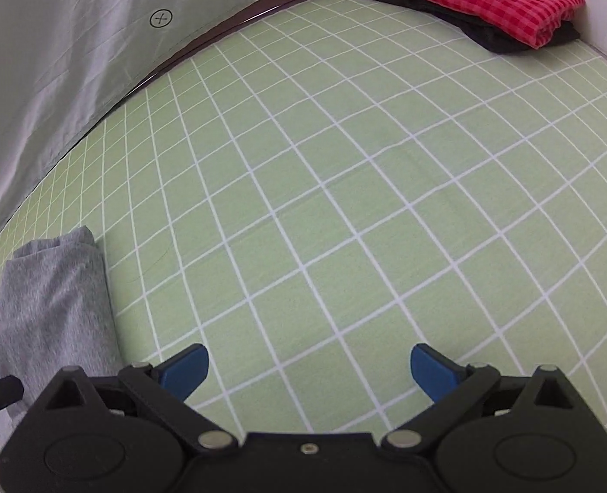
Operator: I'm wondering how far the spot at x=100, y=323 is from the spot at x=143, y=204. Answer in m. A rough figure will do. Leave out the unit.
Robot: 0.12
Operator: From where the camera is, is the spot at x=124, y=362 the more distant one compared to the spot at x=309, y=370?
Robot: Yes
Operator: Less than 0.54 metres between the lens and the spot at x=259, y=87?
Robot: Yes
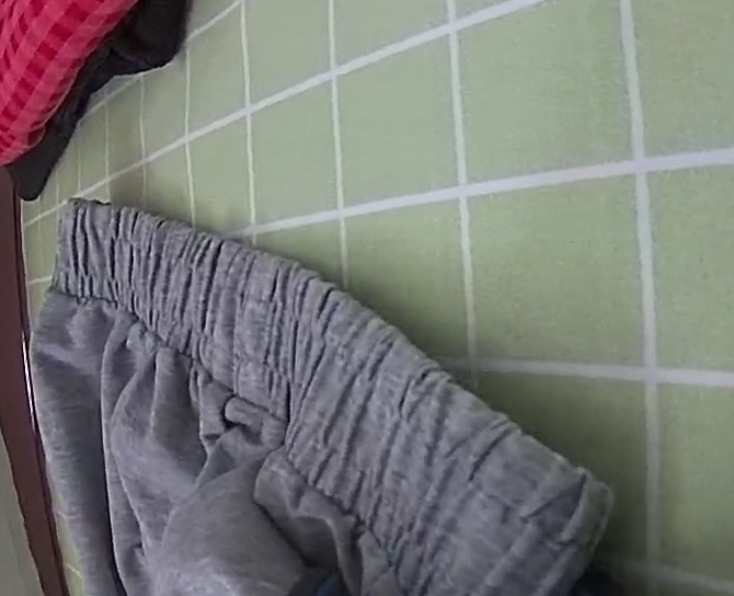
Operator: I'm wondering how far the spot at x=621, y=576 is from the spot at x=721, y=396. Answer in m. A rough figure will do. Leave out the unit.
Robot: 0.05
Operator: From where the camera is, is the spot at x=721, y=396 the more distant one compared to the spot at x=477, y=221?
Robot: No
Operator: Less than 0.09 metres between the lens and the spot at x=621, y=576?
Robot: No
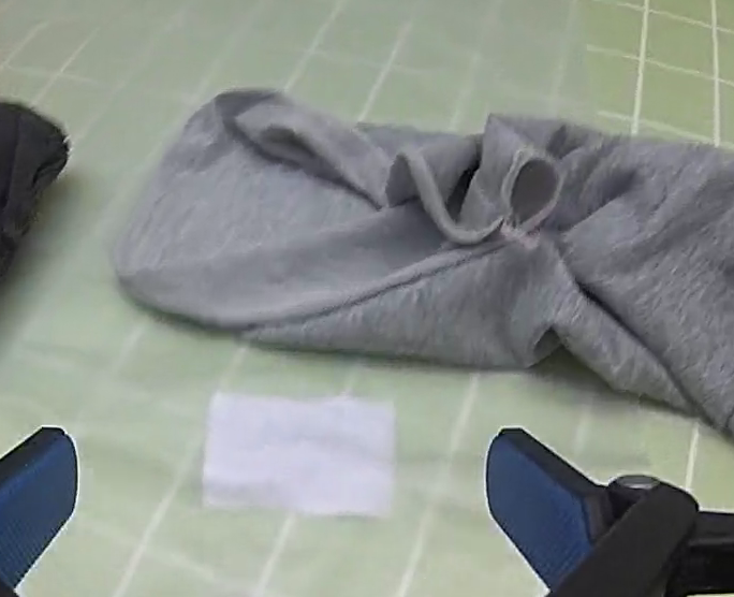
Operator: I'm wondering how far the spot at x=322, y=293 is from the spot at x=161, y=543. Answer in m. A rough figure will do. Leave out the unit.
Robot: 0.10
Operator: From where the camera is, is the spot at x=161, y=543 the more distant one compared to the spot at x=322, y=293?
Robot: No
Operator: Less than 0.2 metres between the lens and the spot at x=511, y=27?
Robot: No
